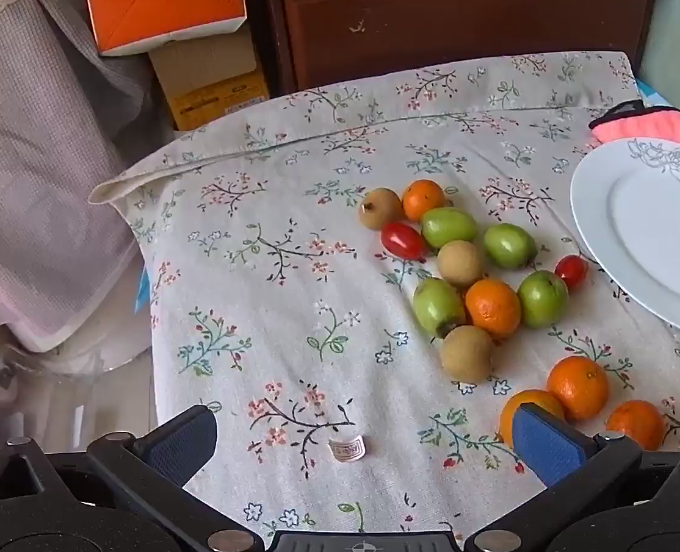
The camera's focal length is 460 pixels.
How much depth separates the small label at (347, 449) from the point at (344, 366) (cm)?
3.4
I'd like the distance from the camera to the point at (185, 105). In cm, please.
54.2
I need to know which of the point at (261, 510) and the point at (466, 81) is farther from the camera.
point at (466, 81)
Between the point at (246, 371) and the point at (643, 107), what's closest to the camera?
point at (246, 371)
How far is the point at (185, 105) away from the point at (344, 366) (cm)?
45.0
